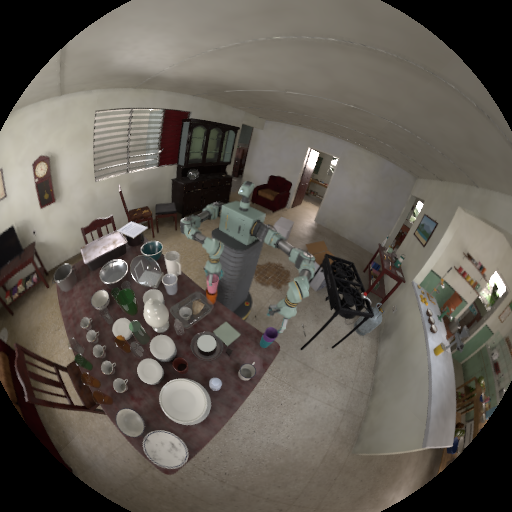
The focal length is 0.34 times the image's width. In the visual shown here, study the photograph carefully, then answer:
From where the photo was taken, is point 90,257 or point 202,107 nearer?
point 90,257

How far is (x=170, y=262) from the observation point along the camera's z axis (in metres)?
1.114

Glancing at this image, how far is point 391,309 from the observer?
209.4cm

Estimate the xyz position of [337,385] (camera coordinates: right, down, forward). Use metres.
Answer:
(0.917, 1.457, 1.389)

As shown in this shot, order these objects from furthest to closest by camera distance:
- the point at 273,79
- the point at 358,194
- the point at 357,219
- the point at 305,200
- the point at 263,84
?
the point at 305,200 > the point at 357,219 > the point at 358,194 > the point at 263,84 > the point at 273,79

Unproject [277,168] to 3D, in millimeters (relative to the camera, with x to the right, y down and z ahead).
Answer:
(666, -2711, 4817)

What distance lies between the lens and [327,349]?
1.770m

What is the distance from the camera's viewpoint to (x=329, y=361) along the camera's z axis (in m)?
1.638

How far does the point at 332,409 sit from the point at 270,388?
75.0cm

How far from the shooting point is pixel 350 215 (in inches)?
167.33

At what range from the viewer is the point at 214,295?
3.452 ft

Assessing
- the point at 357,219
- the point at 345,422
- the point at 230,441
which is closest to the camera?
the point at 230,441

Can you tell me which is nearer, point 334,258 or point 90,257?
point 90,257

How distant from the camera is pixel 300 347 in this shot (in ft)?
5.746

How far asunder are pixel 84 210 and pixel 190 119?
2389mm

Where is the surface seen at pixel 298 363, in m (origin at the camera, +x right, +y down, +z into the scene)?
(0.465, 1.176, 1.584)

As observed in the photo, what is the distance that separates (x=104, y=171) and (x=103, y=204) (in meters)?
3.375

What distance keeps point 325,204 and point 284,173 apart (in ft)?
5.103

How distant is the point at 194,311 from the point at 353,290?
1.561m

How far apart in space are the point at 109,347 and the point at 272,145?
5.714m

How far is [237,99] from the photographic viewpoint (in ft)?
7.485

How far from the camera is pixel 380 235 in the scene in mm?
3948

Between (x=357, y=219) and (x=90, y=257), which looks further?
(x=357, y=219)
